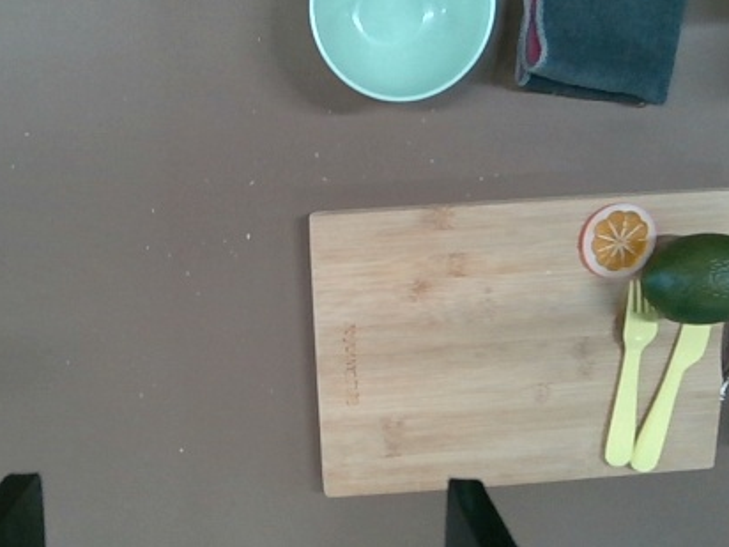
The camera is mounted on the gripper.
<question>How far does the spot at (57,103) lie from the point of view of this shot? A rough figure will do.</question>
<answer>19 in.</answer>
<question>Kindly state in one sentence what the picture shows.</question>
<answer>The picture shows a tabletop seen from above, with a wooden cutting board bearing yellow utensils and fruit-like items, alongside a turquoise bowl and a dark cloth.</answer>
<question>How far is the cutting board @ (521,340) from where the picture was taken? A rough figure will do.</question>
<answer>22 in.</answer>
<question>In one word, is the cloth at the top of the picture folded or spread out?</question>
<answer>Folded</answer>
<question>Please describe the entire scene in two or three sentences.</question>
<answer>A light wooden cutting board lies on a grey-brown surface, holding a pale yellow fork and knife, a dark green fruit resembling an avocado or a lime, and a round orange citrus slice. Above the board are a light turquoise bowl and a dark blue-grey cloth. Dark gripper fingers are visible along the bottom edge, and small pale specks are scattered over the surface.</answer>
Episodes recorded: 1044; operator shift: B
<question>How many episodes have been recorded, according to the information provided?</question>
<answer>1044 episodes</answer>
